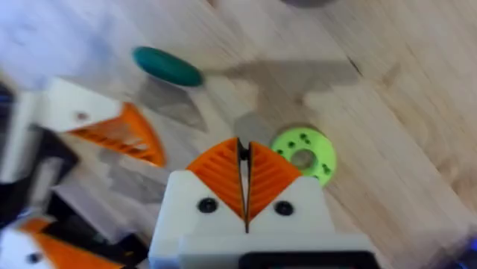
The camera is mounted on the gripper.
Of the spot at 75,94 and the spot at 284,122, the spot at 75,94 is higher.
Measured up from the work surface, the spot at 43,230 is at 17.1 cm.
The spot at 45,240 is 17.7 cm above the work surface.
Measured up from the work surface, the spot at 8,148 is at 19.4 cm.
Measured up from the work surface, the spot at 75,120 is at 17.7 cm.
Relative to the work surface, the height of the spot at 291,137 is 1.9 cm.
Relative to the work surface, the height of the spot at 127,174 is 0.0 cm.
